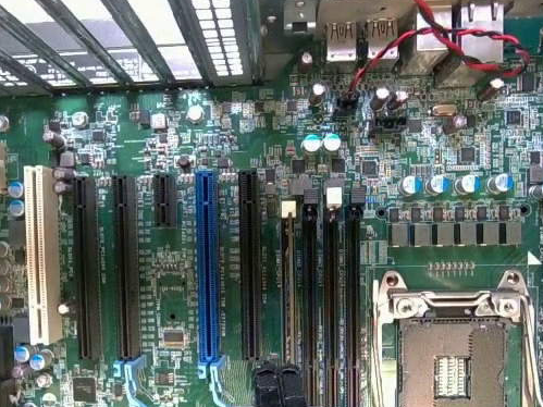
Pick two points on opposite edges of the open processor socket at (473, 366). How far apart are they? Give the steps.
True span ≈ 7.5 cm
Opposite edges: (372, 368), (537, 366)
Span in the image = sqrt((537 - 372)^2 + (368 - 366)^2) = 165 px
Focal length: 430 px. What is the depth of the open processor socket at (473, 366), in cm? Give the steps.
Distance from the camera = focal length * true span / span in the image = 430 * 7.5 / 165 = 19.5 cm
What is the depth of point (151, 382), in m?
0.217
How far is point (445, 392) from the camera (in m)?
0.205
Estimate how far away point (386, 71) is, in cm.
20.1
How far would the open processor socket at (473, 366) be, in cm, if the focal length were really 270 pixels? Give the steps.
Distance from the camera = focal length * true span / span in the image = 270 * 7.5 / 165 = 12.3 cm
